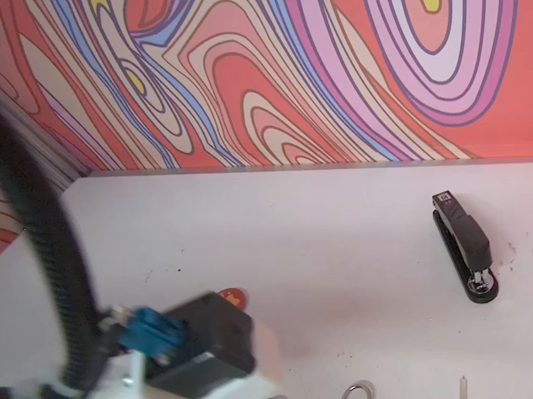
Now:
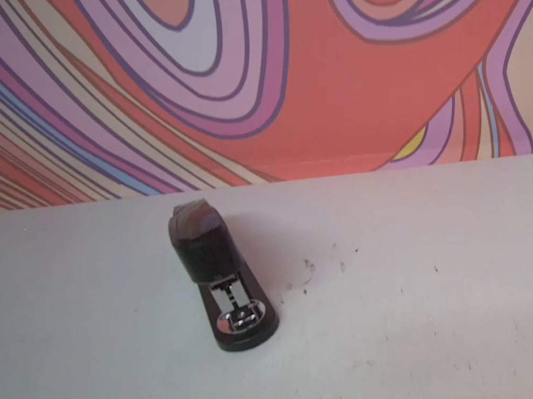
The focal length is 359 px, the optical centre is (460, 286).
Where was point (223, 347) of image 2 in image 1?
[471, 299]
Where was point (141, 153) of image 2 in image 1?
[392, 132]
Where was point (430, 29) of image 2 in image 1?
out of view
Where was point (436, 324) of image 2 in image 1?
out of view
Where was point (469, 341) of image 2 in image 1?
out of view
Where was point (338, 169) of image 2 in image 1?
[521, 151]
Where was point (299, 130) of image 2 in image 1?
[500, 122]
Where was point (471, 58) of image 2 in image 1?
out of view
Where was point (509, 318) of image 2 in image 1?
out of view
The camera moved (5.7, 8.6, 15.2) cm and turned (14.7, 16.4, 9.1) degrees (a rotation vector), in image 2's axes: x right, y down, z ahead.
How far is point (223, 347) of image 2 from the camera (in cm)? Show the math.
Same point in image 1: (471, 299)
Lens distortion: small
Corrected for the turn = (471, 299) rotated by (-14.7, -16.4, -9.1) degrees = (374, 403)
Shift in x = 374 - 223 = 151 px
Pixels from centre = 374 - 460 = -86 px
Depth = (focal length * move right - pixels from centre * move ahead) / shift = (359 * 5.7 - (-86) * 15.2) / 151 = (2046.3 - (-1307.2)) / 151 = 3353.5 / 151 = 22.2 cm
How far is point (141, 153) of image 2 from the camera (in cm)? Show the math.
Same point in image 1: (392, 132)
Lens distortion: small, but non-square pixels can throw off triangulation
Depth ~ 39.0 cm
